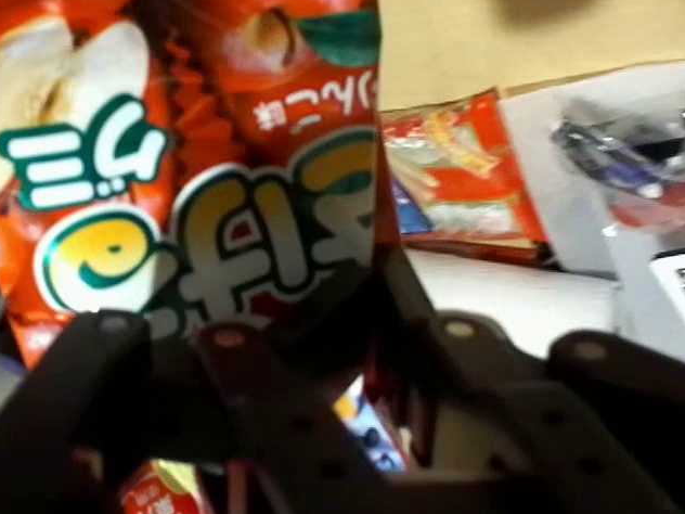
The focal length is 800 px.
Measured from the camera, the surface at 44,433 is 0.097 m away.
The depth of the surface at 97,157 is 0.140 m.
The Euclidean distance from the surface at 44,433 to the surface at 97,157 measures 0.059 m.
The surface at 682,167 is at a depth of 0.513 m.
Between the surface at 136,183 and the surface at 638,145, the nearer to the camera turns out to be the surface at 136,183.
Between the surface at 461,315 and the surface at 576,429, the one that comes first in depth is the surface at 576,429.
A string stretched from the surface at 136,183 to the surface at 682,167 would measure 0.443 m.
The vector from the surface at 576,429 to the surface at 638,145 has a length of 0.467 m.
